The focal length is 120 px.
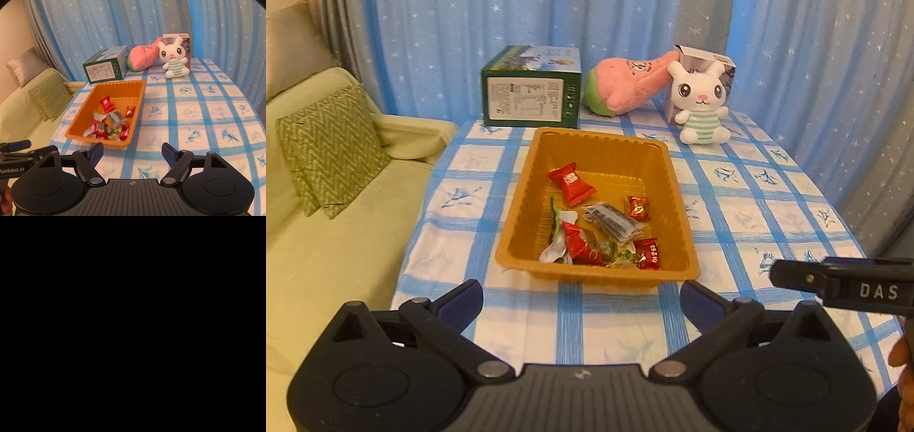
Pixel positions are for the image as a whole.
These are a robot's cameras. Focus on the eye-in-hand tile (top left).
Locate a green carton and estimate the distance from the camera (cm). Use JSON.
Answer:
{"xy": [106, 68], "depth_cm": 59.4}

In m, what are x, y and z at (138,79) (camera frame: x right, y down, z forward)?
(0.032, -0.178, 0.599)

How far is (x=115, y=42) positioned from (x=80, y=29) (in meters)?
0.394

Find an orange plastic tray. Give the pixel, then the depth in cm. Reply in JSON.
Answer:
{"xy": [78, 116], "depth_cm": 38.9}

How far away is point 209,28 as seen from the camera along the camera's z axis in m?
0.524

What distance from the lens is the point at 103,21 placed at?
0.713 meters

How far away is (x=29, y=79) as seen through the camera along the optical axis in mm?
960

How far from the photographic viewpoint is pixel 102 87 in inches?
19.68

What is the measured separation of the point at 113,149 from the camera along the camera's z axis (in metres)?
0.348

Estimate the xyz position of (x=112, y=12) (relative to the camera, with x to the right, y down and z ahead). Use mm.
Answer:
(-146, -750, 675)

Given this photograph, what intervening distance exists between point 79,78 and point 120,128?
47.29 inches

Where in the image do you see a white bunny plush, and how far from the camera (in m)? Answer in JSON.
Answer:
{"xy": [174, 58], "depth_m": 0.483}

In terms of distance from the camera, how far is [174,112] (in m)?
0.402

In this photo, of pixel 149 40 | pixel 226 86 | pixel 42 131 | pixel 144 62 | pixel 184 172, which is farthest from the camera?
pixel 42 131

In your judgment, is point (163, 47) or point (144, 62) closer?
point (163, 47)

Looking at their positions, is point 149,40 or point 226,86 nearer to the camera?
point 226,86

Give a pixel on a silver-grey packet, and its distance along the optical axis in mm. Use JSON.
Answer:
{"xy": [115, 118], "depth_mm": 390}

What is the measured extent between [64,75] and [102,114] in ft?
3.977

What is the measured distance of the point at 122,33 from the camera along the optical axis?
792 millimetres

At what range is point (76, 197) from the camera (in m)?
0.043

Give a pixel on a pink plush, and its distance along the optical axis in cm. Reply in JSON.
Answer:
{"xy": [143, 55], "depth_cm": 58.5}

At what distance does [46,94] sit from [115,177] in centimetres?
113.1
